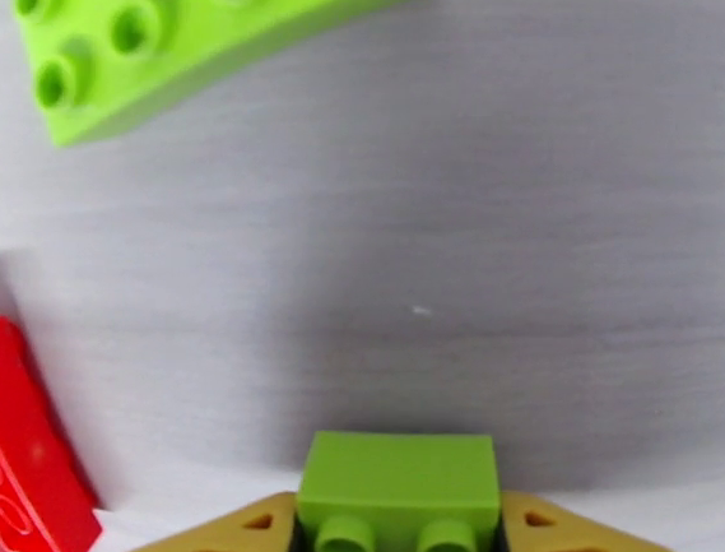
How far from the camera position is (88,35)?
0.06m

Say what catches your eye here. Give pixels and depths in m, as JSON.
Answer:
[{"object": "small light green lego", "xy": [398, 486], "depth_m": 0.077}]

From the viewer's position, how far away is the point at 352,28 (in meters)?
0.08

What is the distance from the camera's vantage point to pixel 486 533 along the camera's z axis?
76 millimetres

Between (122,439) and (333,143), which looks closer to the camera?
(333,143)

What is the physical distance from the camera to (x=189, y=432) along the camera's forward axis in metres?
0.11

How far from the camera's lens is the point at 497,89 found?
0.07m

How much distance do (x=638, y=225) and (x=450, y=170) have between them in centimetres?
3.2

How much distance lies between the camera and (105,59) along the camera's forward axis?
64 mm

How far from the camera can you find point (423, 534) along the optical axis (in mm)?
72

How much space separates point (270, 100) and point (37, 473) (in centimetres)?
9.9

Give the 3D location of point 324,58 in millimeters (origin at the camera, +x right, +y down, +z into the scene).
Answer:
(-6, -33, 78)

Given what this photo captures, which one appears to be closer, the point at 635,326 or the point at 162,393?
the point at 635,326

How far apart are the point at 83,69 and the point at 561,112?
0.07m

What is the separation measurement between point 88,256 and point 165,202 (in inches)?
0.91

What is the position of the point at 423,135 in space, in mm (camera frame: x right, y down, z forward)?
(9, -21, 79)

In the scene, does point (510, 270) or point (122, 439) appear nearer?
point (510, 270)

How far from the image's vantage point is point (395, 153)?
8.1cm
